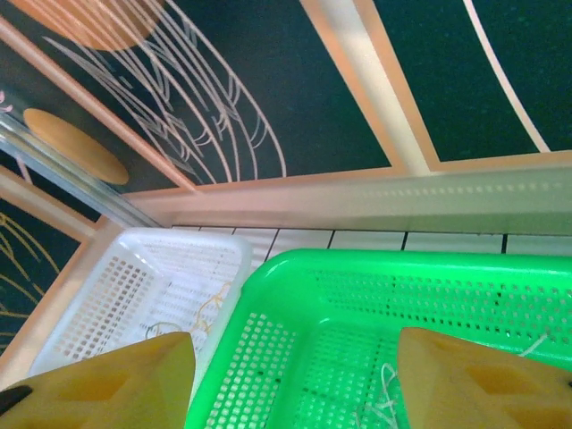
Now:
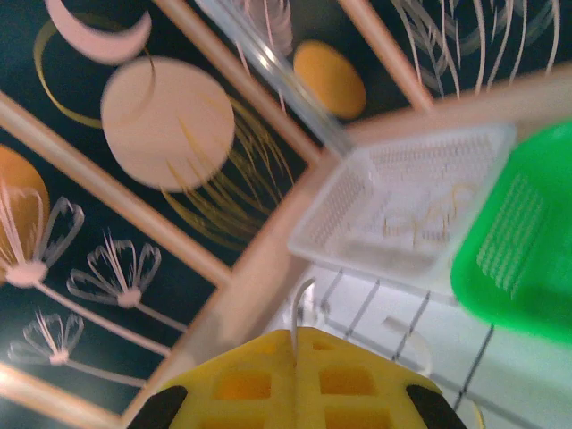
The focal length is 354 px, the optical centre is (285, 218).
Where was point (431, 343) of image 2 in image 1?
out of view
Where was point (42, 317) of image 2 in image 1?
out of view
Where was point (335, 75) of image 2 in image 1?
[81, 144]
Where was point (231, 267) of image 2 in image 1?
out of view
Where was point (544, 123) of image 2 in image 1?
[300, 216]
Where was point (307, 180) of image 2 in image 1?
[78, 262]
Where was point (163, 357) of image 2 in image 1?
out of view
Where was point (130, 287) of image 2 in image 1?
out of view
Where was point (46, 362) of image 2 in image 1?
out of view
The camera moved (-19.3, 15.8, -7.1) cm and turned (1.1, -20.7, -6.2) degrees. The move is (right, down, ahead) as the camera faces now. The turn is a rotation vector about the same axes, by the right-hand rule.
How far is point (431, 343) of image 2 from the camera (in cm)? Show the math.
Same point in image 1: out of view, so can't triangulate
Estimated depth ≈ 45.1 cm
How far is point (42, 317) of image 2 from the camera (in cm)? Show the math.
Same point in image 1: out of view, so can't triangulate
Estimated depth ≈ 60.7 cm
